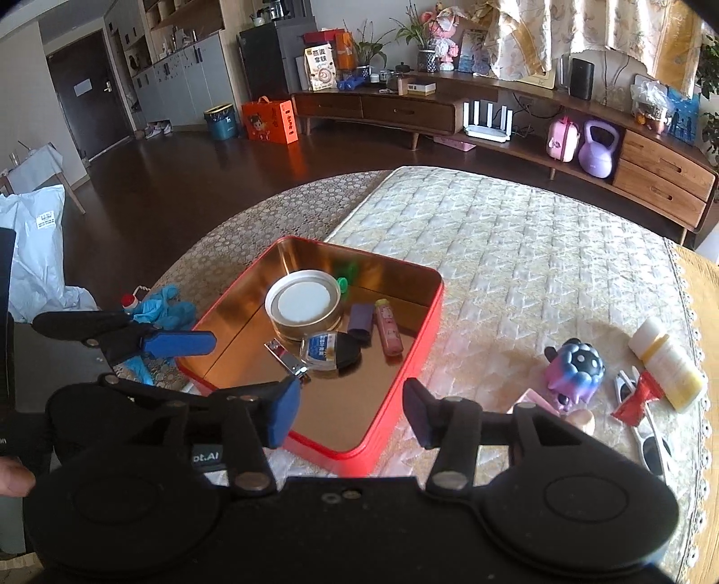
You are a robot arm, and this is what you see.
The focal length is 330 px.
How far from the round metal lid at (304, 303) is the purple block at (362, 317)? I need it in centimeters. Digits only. 5.9
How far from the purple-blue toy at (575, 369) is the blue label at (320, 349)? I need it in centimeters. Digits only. 21.8
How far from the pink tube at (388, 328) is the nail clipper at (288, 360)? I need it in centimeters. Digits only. 9.5
